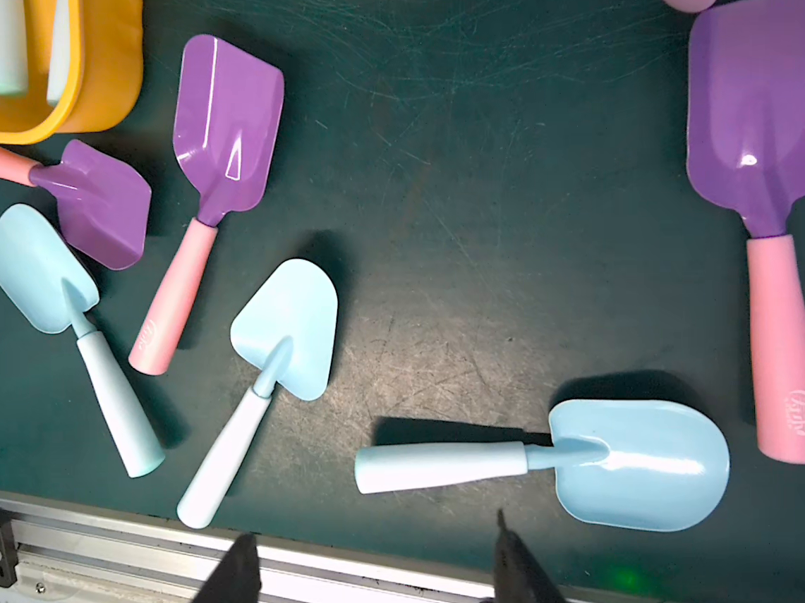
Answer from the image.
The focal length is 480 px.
- If the light blue shovel at (636, 459) were moved slightly rightward in the frame, would it get farther from the purple shovel at (782, 51) in the image?
= no
- If the aim is to nudge the purple shovel at (782, 51) so it ends up further from the light blue shovel at (636, 459), should the gripper contact the purple shovel at (782, 51) on its left or right side from the camera's perspective?
= left
